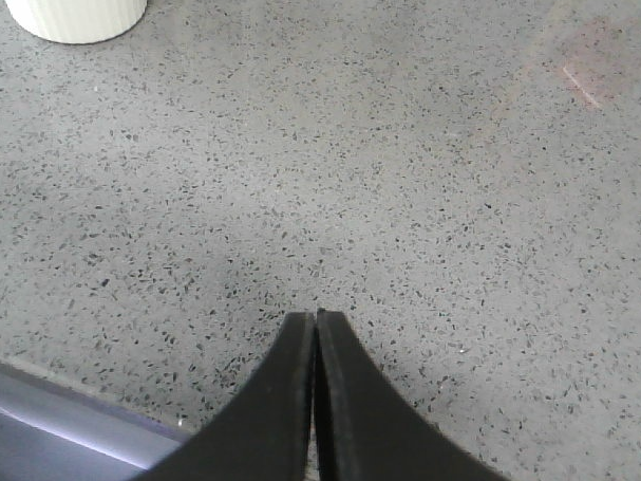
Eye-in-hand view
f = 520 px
camera depth of point (609, 343) = 0.25 m
point (362, 23) or point (205, 290) nearer camera = point (205, 290)
depth of point (340, 291) = 0.24 m
point (226, 160) distance to camera = 0.27 m
point (340, 291) to point (226, 160) dist = 0.09 m
point (346, 205) camera depth = 0.26 m
